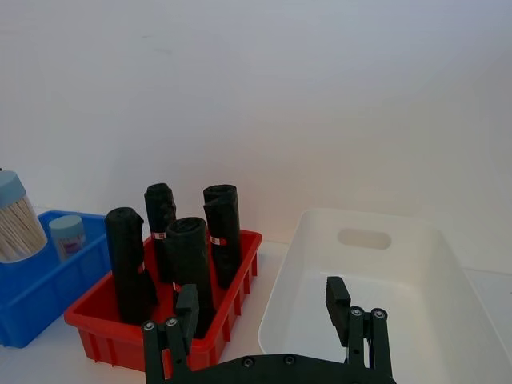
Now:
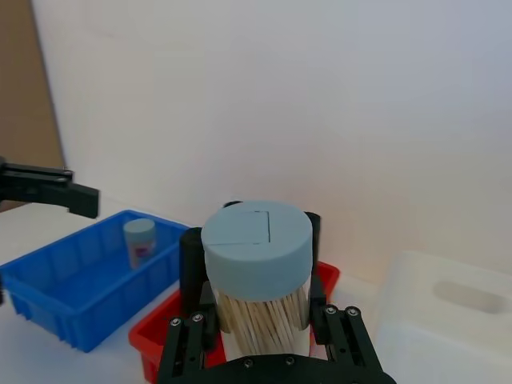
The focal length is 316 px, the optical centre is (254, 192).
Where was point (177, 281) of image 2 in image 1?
[109, 267]
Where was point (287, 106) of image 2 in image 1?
[200, 94]
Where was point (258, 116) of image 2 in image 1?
[174, 105]
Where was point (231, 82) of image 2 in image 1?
[144, 73]
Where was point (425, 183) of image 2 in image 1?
[323, 151]
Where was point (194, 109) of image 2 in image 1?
[110, 103]
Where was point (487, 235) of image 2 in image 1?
[375, 188]
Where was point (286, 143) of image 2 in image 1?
[203, 128]
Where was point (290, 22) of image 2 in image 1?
[192, 15]
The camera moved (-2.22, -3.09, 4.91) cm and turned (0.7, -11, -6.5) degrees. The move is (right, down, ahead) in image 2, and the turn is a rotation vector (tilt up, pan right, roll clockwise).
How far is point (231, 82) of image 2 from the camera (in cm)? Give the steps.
Same point in image 1: (144, 73)
Lens distortion: small
With the camera's turn undone = (144, 73) rotated by (-0.7, 11, 6.5) degrees = (222, 74)
Parallax in x = 222 - 231 = -9 px, too small to triangulate
Depth by eye ~ 54.5 cm
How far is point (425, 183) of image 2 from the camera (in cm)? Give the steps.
Same point in image 1: (323, 151)
Lens distortion: small
With the camera's turn undone = (323, 151) rotated by (-0.7, 11, 6.5) degrees = (394, 165)
Parallax in x = 394 - 425 = -31 px
Pixels from centre = 394 - 254 = 140 px
Depth = (focal length * move right - pixels from centre * move ahead) / parallax = (316 * (-2.22) - 140 * 4.91) / (-31) = (-701.52 - 687.4) / (-31) = -1388.92 / (-31) = 44.8 cm
